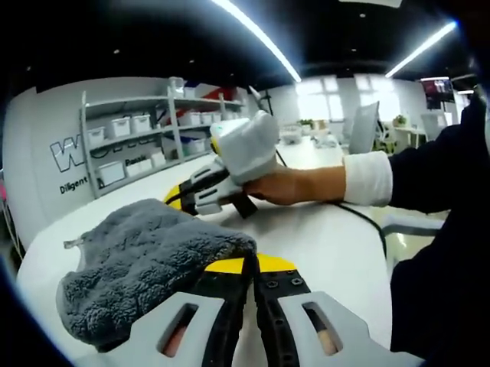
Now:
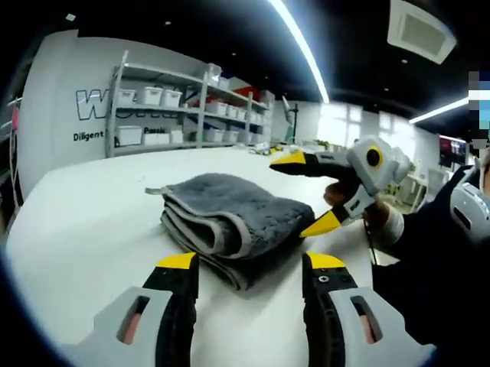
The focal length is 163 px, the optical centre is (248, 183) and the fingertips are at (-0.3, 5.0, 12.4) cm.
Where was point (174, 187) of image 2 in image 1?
[88, 235]
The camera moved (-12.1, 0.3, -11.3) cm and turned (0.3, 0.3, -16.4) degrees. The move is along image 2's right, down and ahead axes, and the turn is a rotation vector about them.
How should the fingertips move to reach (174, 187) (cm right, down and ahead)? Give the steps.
Same point in image 1: (88, 235)
Lens distortion: too large to triangulate
Depth by eye ≈ 23.3 cm
Right of the camera ≈ -11.3 cm
Down from the camera ≈ 0.7 cm
Offset = (right, down, depth) - fingertips = (-11.3, 0.7, 23.3) - (-0.3, 5.0, 12.4) = (-11.0, -4.3, 10.9) cm
Is that point where the fingertips would close? no
